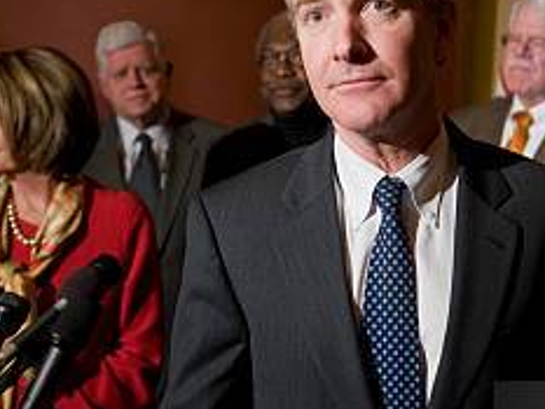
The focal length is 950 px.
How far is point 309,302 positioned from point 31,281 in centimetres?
94

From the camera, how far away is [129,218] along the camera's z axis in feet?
7.26

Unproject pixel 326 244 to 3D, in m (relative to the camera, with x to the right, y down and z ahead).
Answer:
(0.08, 0.06, 1.33)

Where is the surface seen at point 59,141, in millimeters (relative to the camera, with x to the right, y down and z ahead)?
(-460, -134, 2143)

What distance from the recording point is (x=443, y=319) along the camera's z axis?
4.36 ft

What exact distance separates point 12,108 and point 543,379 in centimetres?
129

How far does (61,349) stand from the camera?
130 cm

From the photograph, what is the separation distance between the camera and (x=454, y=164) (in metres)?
1.45

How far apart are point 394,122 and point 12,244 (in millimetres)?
1126

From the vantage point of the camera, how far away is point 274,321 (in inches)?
52.1

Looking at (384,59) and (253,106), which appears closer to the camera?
(384,59)

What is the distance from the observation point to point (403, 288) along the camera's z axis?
1.31m

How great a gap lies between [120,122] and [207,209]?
8.33 ft

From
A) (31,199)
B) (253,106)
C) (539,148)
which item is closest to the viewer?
(31,199)

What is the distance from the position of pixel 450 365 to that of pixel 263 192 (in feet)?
1.24

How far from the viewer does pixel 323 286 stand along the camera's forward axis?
4.28 feet

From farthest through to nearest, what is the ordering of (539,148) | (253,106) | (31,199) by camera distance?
(253,106)
(539,148)
(31,199)

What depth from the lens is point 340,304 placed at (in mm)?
1290

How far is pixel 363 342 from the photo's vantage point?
131 cm

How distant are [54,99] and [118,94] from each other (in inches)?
65.9

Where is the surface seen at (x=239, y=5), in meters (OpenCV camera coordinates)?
(-0.16, -1.04, 5.14)

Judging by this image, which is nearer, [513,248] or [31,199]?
[513,248]

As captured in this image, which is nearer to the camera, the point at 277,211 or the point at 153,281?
the point at 277,211
